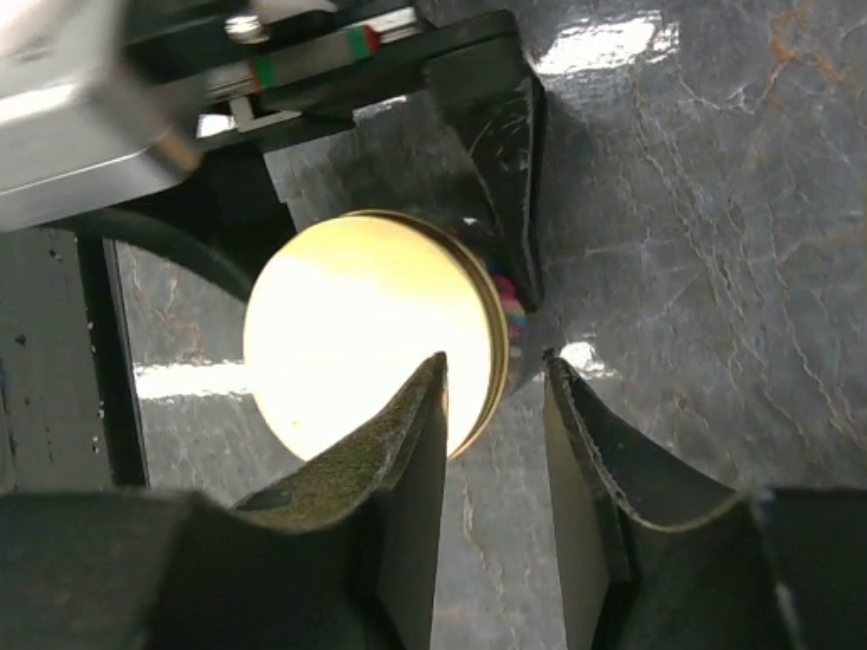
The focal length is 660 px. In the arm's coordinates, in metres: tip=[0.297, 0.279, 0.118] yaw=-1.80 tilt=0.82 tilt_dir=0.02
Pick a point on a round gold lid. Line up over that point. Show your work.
Round gold lid: pixel (363, 294)
Spot straight below the gripper: (571, 320)
Error right in the picture ≈ -0.050 m
Error up in the picture ≈ 0.015 m
Picture right, in the arm's axes = (cos(yaw), sin(yaw)) = (cos(-1.80), sin(-1.80)) = (-0.227, -0.974)
Picture up, in the arm's axes = (-sin(yaw), cos(yaw)) = (0.974, -0.227)
Move = error right × picture right + error up × picture up = -0.050 × (-0.227, -0.974) + 0.015 × (0.974, -0.227) = (0.026, 0.045) m
New position = tip + move = (0.297, 0.279) + (0.026, 0.045) = (0.323, 0.324) m
Distance to move = √(0.026² + 0.045²) = 0.052 m
Lined up before moving (within 0.02 m)? 0.052 ≥ 0.02, so no
